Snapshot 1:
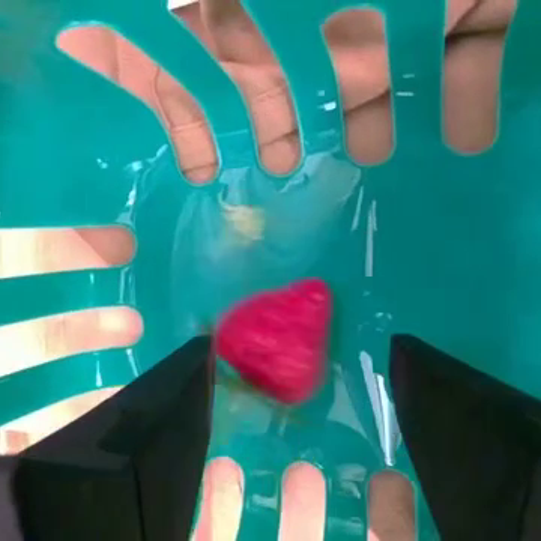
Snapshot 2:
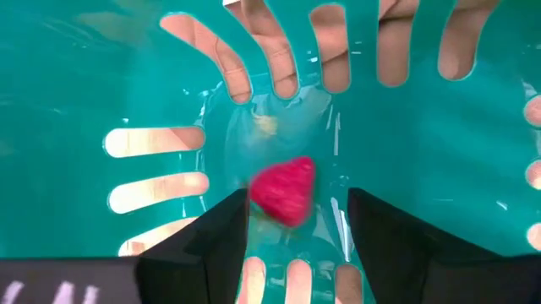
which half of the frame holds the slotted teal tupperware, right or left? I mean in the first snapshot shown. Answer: right
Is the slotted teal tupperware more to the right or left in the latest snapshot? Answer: right
